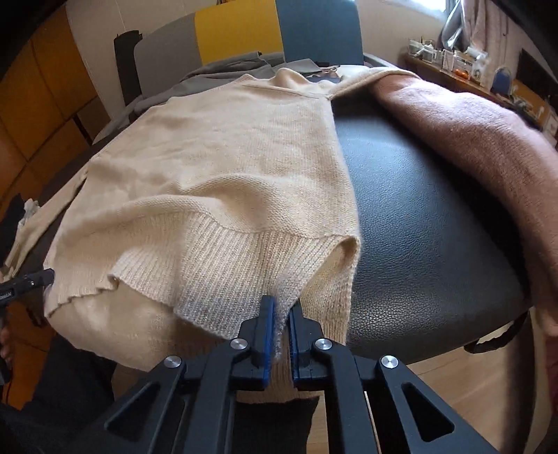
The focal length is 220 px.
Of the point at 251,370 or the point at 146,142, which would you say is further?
the point at 146,142

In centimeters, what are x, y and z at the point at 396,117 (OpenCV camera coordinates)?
(18.4, -20.0, 25.4)

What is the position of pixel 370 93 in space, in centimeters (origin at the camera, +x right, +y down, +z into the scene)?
(16.5, -27.2, 28.8)

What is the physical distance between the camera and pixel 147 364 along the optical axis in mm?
120

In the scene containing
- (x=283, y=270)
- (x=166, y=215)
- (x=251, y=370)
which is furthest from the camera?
(x=166, y=215)

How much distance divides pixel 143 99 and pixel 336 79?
1.026 meters

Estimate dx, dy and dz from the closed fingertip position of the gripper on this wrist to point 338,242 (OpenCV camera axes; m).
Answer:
(0.038, -0.039, 0.006)

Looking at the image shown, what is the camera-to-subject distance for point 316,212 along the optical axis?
0.504 feet

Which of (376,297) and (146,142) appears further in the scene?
(146,142)

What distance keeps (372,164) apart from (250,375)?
0.733 ft

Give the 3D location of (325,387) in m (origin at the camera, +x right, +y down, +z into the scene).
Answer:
(0.018, 0.053, 0.068)

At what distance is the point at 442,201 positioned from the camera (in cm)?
16.8

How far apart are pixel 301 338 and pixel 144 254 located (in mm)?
137

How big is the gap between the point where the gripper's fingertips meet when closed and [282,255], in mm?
31

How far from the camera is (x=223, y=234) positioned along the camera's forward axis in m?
0.146

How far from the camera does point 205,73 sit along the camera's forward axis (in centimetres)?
68.0

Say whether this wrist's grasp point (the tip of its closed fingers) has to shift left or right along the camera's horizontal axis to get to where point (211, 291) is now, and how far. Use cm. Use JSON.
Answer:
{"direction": "left", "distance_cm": 4.3}

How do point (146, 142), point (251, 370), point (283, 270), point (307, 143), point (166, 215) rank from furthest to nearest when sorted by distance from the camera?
point (146, 142), point (307, 143), point (166, 215), point (283, 270), point (251, 370)

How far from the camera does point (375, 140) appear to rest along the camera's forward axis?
23.2cm

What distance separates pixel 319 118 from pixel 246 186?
154 millimetres

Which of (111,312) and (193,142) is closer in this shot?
(111,312)

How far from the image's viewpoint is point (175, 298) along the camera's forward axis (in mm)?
128

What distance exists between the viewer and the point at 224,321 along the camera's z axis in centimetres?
11.9

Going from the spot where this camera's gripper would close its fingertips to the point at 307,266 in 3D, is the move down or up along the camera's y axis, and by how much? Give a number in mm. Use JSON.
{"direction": "up", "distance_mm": 24}

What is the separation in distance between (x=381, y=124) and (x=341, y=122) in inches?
2.41

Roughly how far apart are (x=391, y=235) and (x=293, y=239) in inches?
3.31

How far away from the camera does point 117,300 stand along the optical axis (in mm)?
139
